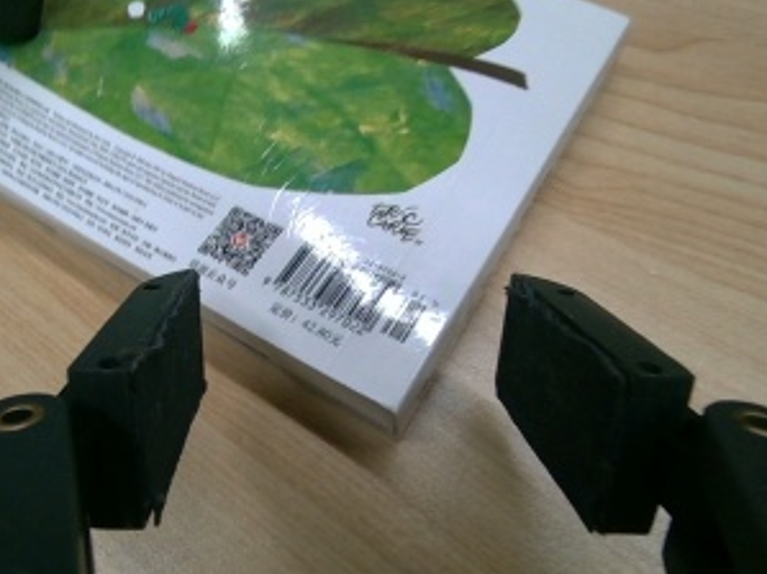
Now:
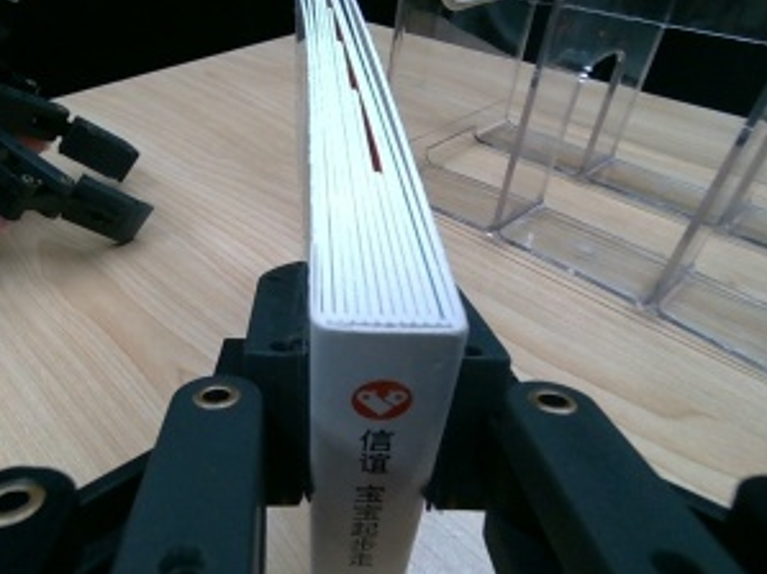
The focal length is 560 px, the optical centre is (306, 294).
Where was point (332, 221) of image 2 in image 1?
moved
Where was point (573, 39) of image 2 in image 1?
out of view
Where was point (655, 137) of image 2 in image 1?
out of view
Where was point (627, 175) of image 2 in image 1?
out of view
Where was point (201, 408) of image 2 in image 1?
on the gripper
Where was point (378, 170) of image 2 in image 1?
out of view
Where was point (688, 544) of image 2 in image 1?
on the gripper
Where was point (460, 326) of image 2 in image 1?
moved
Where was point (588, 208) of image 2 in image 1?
out of view
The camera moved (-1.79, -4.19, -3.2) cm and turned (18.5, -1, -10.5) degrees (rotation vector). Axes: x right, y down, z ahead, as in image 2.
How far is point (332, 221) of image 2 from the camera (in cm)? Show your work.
Same point in image 1: it moved, so can't triangulate
Estimated depth ~ 7.7 cm
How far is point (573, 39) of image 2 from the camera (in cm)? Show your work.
Same point in image 1: out of view, so can't triangulate
Estimated depth ~ 24.0 cm
